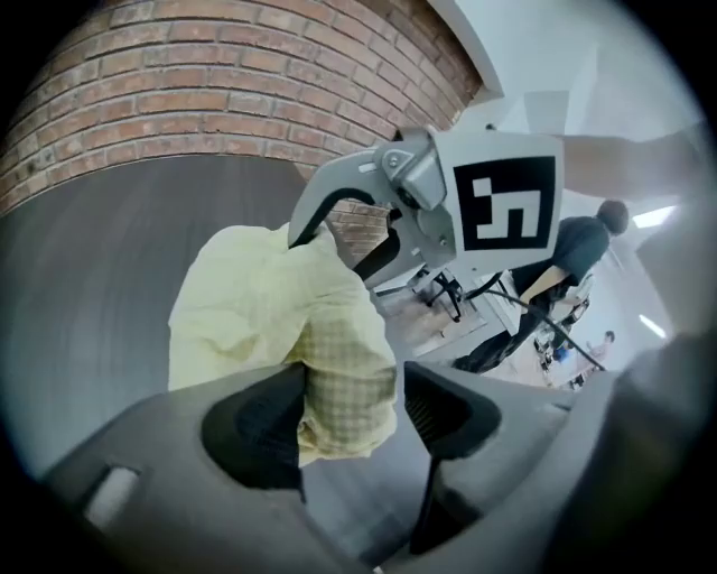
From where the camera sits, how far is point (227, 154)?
0.334 meters

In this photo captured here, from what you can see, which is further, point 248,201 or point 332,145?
point 332,145

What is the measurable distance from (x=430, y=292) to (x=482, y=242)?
1825 millimetres

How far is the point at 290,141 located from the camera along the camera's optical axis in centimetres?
40.5

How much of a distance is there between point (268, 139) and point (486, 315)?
2.993 ft

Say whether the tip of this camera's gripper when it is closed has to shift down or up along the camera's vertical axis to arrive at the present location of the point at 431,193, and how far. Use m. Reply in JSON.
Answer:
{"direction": "up", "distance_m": 0.102}

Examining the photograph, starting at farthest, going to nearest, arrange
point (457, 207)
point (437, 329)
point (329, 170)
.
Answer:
point (437, 329) > point (329, 170) > point (457, 207)

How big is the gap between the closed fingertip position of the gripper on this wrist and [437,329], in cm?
158.1

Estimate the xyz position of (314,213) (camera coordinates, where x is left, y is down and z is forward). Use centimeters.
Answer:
(3.4, -5.4, 12.5)

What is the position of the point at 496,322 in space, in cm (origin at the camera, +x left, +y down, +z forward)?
(-49.2, 14.1, 49.5)

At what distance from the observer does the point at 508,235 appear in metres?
0.078

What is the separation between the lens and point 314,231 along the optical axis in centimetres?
14.2

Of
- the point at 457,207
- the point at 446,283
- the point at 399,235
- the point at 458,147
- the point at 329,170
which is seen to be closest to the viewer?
the point at 458,147

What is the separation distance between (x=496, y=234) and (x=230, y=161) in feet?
1.792

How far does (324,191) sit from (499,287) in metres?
0.753

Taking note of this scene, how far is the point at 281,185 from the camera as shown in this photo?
335 mm

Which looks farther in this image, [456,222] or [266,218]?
[266,218]

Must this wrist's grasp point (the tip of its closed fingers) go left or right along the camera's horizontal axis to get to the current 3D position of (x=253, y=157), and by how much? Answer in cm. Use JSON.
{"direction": "left", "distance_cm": 30.7}

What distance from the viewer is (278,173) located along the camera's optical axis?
1.212 feet

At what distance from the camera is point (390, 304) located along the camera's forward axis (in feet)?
4.487

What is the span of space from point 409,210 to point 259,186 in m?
0.340

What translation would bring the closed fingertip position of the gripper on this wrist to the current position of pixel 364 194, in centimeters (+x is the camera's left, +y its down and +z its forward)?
(0.3, -11.6, 0.2)

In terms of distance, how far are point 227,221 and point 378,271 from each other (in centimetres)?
23.8

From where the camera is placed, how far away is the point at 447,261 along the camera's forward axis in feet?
0.440

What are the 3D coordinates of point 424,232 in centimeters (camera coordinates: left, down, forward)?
(-5.0, -3.8, 12.1)

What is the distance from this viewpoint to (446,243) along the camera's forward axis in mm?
122

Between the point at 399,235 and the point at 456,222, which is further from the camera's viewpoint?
the point at 399,235
